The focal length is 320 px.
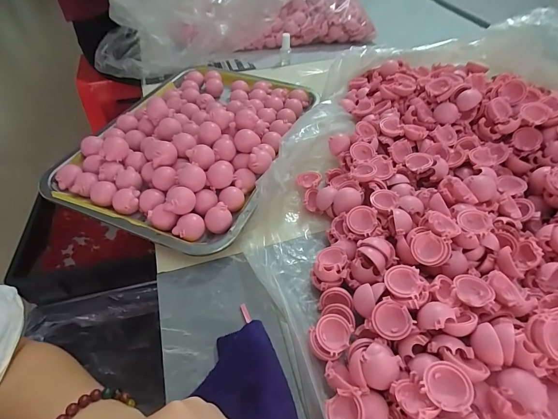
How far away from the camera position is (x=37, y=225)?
1035 millimetres

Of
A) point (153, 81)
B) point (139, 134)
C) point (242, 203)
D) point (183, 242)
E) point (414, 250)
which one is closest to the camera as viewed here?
point (414, 250)

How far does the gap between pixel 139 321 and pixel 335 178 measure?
0.841 m

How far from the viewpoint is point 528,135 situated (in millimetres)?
386

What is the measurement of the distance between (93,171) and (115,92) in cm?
95.0

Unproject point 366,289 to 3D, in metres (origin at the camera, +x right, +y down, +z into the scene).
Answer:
(0.076, 0.070, 0.279)

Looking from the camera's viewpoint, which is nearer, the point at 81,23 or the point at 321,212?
the point at 321,212

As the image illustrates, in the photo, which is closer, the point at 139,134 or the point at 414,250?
the point at 414,250

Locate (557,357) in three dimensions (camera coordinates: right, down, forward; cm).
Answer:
(19.0, 10.1, 21.9)

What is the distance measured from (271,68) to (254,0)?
11.3 cm

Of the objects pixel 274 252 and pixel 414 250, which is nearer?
pixel 414 250

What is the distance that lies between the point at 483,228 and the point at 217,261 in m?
0.262

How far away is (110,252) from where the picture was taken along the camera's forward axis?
3.517 ft

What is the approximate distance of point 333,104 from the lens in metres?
0.445

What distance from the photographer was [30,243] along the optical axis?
1017 millimetres

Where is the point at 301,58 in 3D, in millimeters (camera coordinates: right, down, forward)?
(46, -304, 646)

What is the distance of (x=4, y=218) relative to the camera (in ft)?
5.760

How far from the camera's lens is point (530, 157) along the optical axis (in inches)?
15.32

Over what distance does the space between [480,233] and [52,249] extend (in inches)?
46.19

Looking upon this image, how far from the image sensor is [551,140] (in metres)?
0.375

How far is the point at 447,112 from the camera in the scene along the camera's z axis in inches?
16.25

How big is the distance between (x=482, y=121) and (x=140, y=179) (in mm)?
424

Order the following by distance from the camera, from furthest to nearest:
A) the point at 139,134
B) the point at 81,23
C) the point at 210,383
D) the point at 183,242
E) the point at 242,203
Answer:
the point at 81,23 → the point at 139,134 → the point at 242,203 → the point at 183,242 → the point at 210,383
